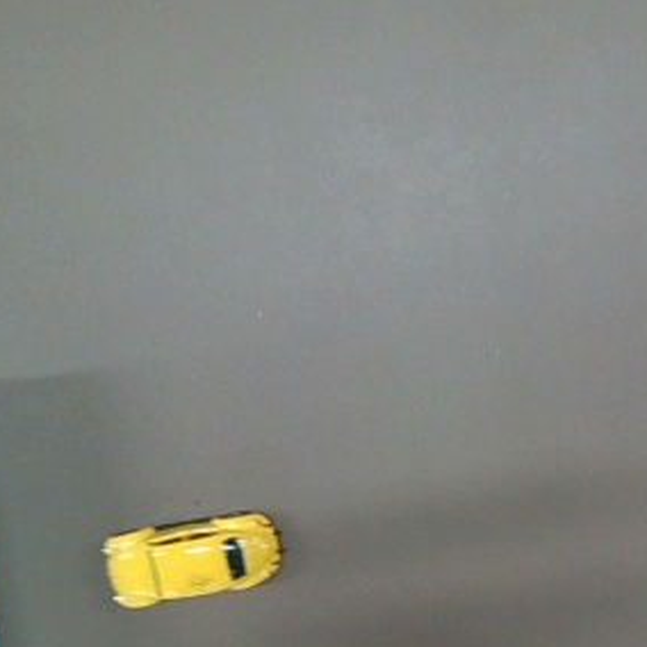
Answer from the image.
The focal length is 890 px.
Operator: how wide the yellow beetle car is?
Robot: 4.6 centimeters.
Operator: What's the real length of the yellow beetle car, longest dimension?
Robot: 10.2 centimeters.
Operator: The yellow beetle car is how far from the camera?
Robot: 53.1 centimeters.
